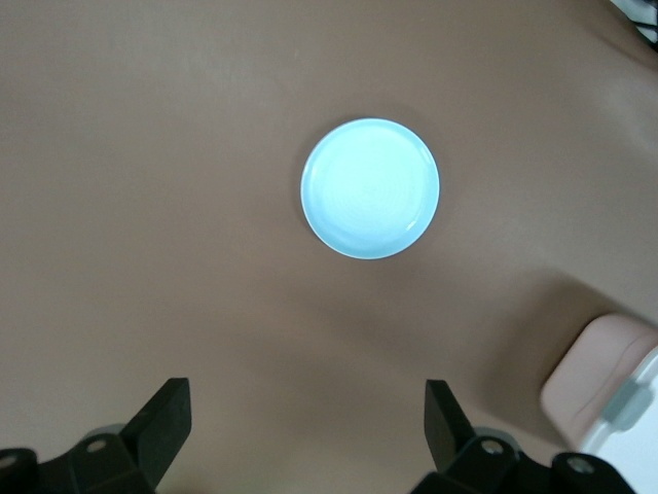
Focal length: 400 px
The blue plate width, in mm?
About 188 mm across.
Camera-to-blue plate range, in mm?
542 mm from the camera.
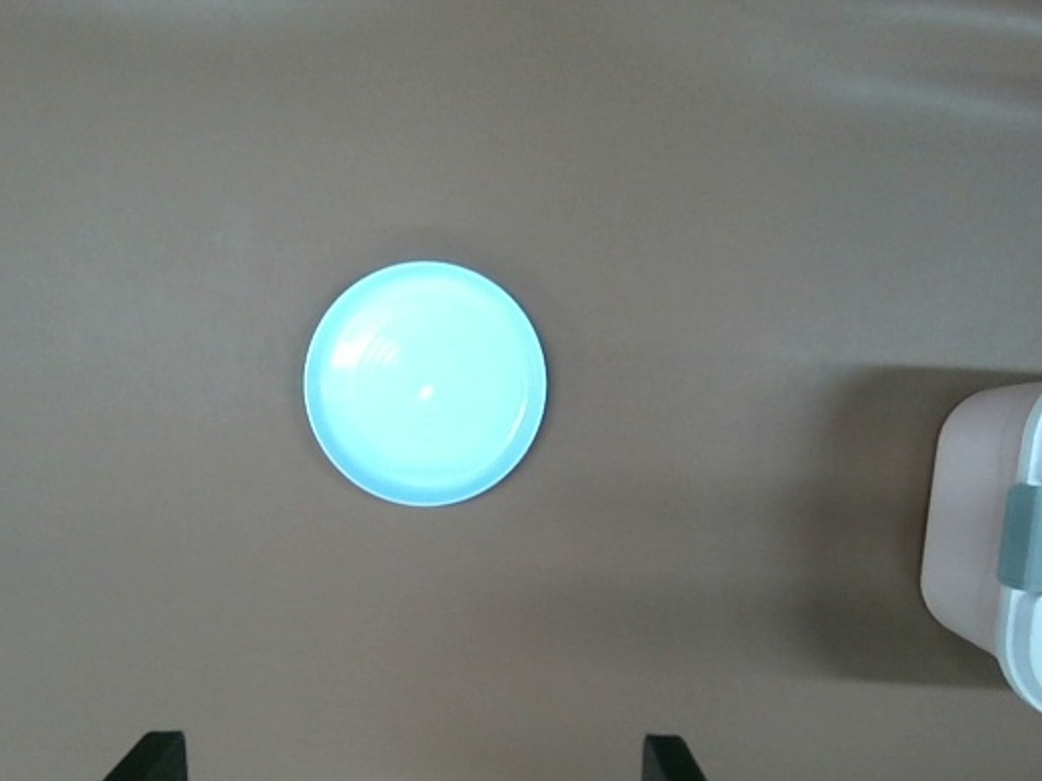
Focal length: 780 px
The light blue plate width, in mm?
About 187 mm across.
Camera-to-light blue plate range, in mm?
603 mm from the camera.
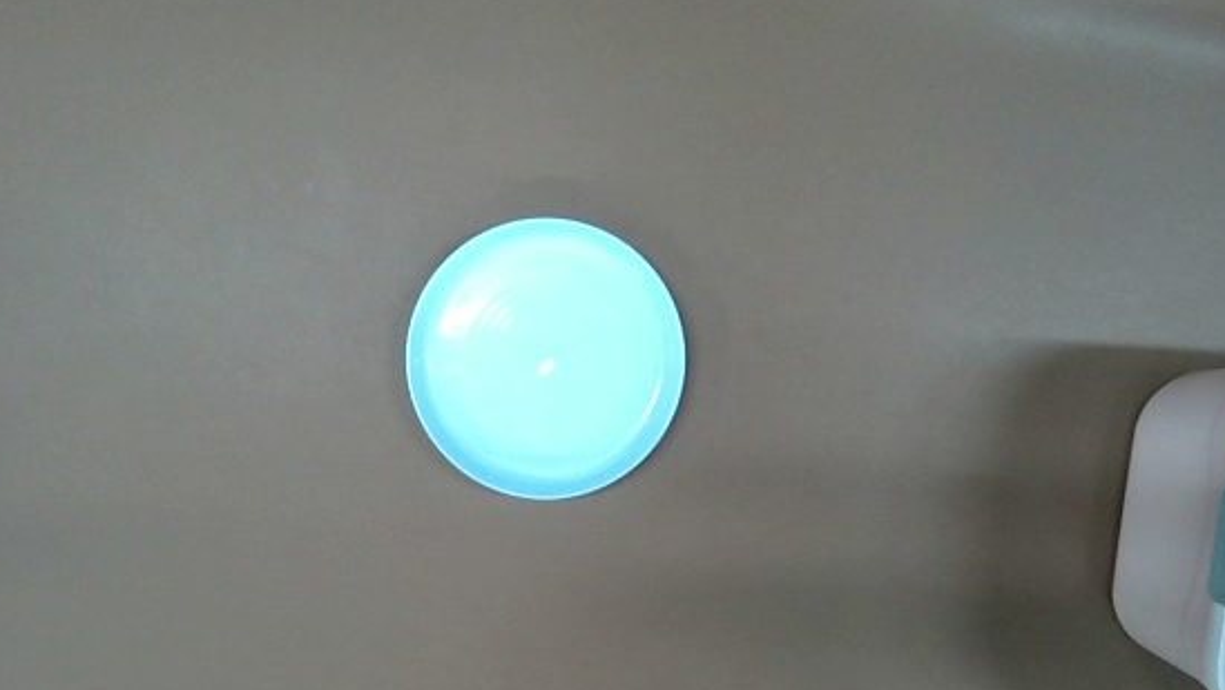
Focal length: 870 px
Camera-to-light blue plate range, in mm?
586 mm from the camera.
